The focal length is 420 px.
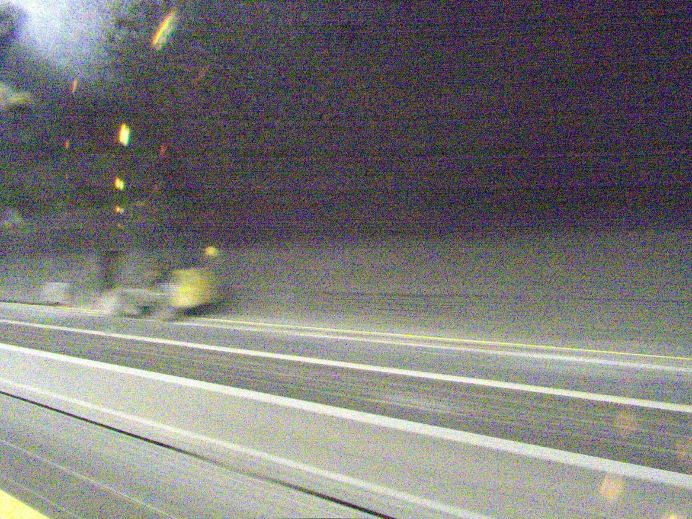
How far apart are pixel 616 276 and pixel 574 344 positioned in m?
1.66

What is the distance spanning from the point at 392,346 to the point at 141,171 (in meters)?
10.4

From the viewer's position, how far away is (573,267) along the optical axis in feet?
28.6

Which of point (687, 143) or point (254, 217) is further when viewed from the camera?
point (254, 217)

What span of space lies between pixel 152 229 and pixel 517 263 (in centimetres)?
1209

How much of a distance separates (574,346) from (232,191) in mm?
9505

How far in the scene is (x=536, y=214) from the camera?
901 centimetres

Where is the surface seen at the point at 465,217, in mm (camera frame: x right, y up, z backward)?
(2658, 899, -9674)

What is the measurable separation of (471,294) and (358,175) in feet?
12.5

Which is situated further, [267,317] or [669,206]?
[267,317]

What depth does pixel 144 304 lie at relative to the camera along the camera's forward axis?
1233 centimetres

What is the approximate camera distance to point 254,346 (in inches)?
323

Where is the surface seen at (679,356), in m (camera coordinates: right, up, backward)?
(5.25, -1.47, -7.00)

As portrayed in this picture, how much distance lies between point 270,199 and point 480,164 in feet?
18.8

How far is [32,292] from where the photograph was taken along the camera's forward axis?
62.4ft

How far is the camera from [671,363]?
21.8 feet

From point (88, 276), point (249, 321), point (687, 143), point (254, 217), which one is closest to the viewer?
point (687, 143)

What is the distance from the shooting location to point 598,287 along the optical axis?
847cm

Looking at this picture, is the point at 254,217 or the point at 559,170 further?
the point at 254,217

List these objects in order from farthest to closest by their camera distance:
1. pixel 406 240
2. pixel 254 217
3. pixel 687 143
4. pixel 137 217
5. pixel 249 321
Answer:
pixel 137 217, pixel 254 217, pixel 249 321, pixel 406 240, pixel 687 143

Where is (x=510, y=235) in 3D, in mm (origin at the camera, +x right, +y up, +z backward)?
(3488, 498, -9285)

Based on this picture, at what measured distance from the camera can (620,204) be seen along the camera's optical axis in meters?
8.33

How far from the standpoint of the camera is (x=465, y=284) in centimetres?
966
